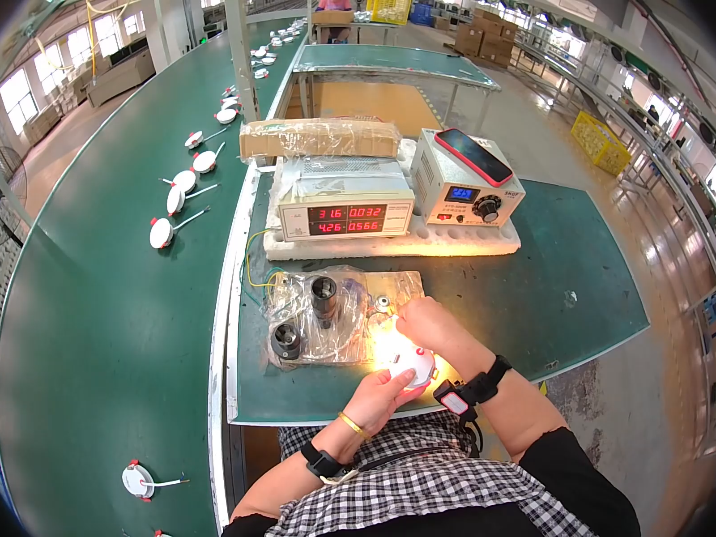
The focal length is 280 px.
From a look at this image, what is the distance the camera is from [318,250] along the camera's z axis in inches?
20.06

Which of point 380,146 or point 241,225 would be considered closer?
point 380,146

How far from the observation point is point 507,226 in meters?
0.569

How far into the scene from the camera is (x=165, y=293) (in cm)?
49.4

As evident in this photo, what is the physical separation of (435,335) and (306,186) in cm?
29.2

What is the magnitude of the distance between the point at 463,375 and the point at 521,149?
106.53 inches

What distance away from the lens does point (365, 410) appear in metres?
0.337

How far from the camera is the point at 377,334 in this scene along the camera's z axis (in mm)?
446

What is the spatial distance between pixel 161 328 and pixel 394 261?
0.509 m

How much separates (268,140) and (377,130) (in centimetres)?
20.3

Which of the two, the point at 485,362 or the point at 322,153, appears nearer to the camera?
the point at 485,362

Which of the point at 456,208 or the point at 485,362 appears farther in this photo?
the point at 456,208

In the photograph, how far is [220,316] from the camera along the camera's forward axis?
468mm

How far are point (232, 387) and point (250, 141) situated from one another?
0.435 metres

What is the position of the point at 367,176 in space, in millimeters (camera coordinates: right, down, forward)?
(15, -153, 441)

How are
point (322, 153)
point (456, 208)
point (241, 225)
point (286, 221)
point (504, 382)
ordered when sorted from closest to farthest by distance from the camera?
1. point (504, 382)
2. point (286, 221)
3. point (322, 153)
4. point (456, 208)
5. point (241, 225)

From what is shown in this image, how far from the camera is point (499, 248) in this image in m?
0.547

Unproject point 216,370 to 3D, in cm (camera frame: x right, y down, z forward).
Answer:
(-25.0, 18.0, 41.4)

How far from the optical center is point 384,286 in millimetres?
493

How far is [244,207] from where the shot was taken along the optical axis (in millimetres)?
593

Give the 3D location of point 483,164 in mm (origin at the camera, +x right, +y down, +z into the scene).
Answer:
(242, -201, 464)

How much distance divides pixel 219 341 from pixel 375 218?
35.3 cm

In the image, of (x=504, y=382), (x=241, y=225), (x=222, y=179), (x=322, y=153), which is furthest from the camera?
(x=222, y=179)
